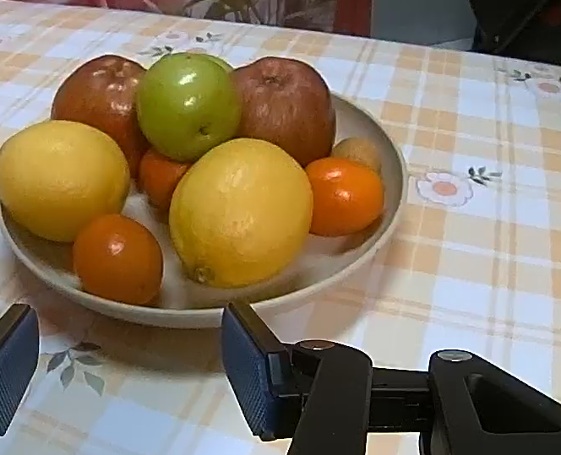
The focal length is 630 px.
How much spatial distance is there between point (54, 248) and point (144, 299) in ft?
0.20

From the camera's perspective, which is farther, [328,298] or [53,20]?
[53,20]

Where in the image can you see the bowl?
(335, 257)

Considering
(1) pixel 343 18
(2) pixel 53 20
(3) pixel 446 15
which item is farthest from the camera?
(3) pixel 446 15

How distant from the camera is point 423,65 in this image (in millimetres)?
451

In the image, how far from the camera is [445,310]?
0.27 metres

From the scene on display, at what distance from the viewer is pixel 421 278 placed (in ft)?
0.92

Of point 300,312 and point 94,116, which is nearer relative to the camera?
point 300,312

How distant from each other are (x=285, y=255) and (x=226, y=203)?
0.03 meters

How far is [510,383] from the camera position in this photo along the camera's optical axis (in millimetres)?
90

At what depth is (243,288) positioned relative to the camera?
0.27m

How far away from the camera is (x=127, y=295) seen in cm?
23.9

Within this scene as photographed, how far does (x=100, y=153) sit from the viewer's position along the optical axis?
0.867 ft

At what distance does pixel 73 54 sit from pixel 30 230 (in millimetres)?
247

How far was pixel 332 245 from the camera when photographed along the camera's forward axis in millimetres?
289

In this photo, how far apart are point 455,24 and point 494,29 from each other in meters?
0.22

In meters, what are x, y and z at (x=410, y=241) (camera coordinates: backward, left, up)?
(-0.298, -0.062, -0.007)

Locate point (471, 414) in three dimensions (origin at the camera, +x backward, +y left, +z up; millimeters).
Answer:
(-80, -27, -25)
